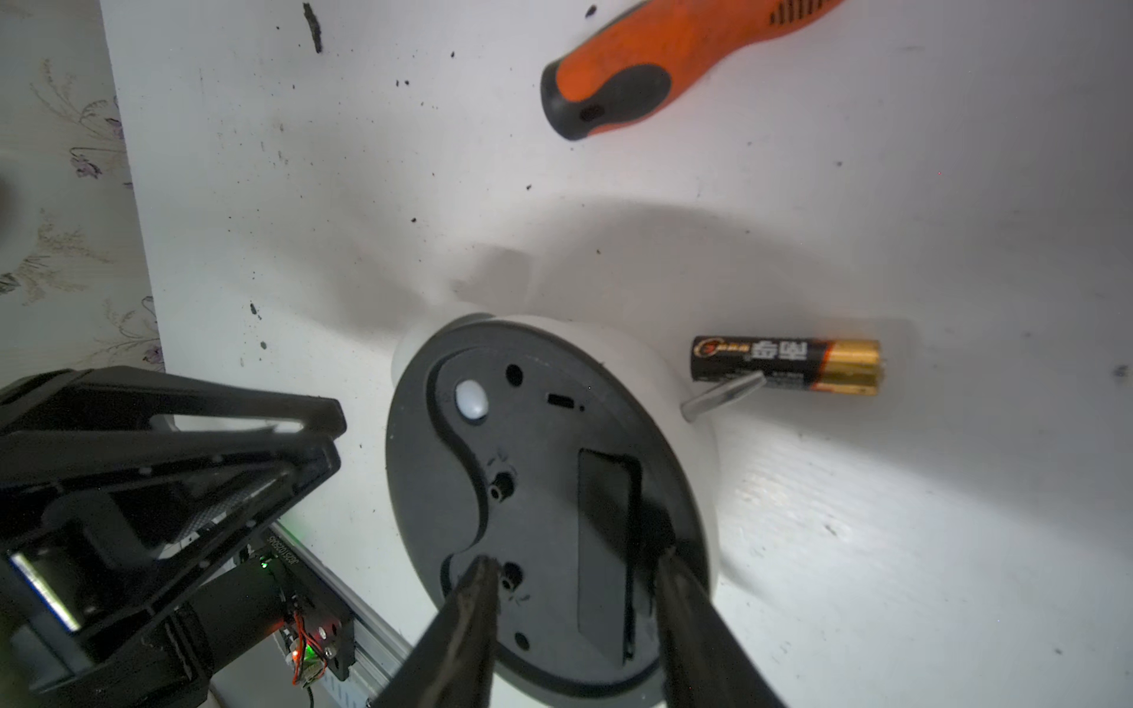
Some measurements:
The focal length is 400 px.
### narrower than 3 centimeters, the battery? Reply YES or NO.
YES

### Please estimate how far the orange-and-black screwdriver at (662, 54) lies from the battery at (789, 367). (Unit: cm)
8.7 centimeters

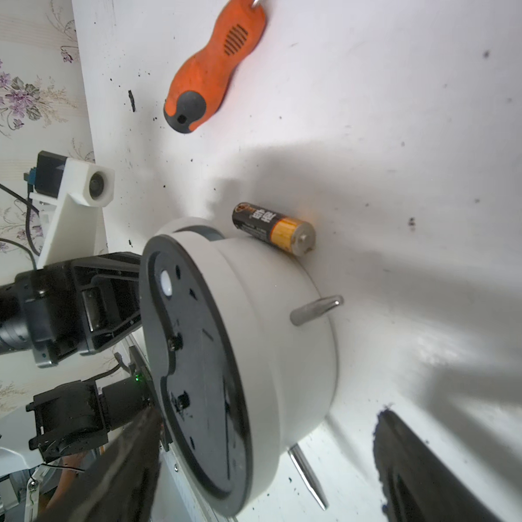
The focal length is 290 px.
### Please estimate how far the battery at (272, 229) lies from the alarm at (238, 362). (Unit: cm)
5.7 centimeters

